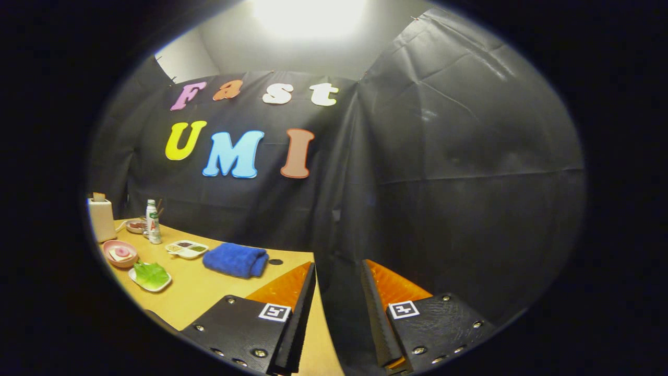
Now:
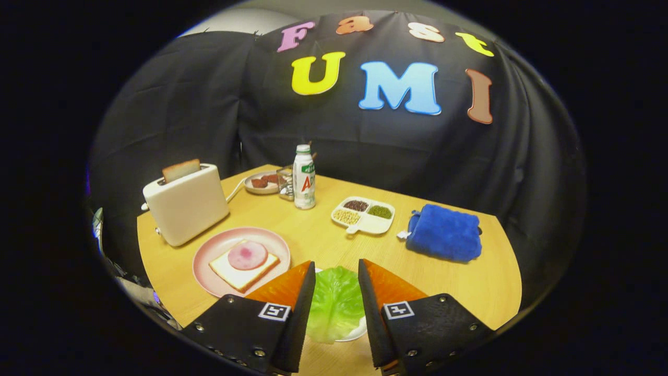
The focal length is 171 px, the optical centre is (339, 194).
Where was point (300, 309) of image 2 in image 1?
on the gripper
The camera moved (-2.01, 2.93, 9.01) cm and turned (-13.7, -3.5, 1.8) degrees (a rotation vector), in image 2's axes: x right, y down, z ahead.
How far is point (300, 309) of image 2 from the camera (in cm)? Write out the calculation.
In image 1: it moves with the camera, so can't triangulate
Depth ≈ 6.9 cm
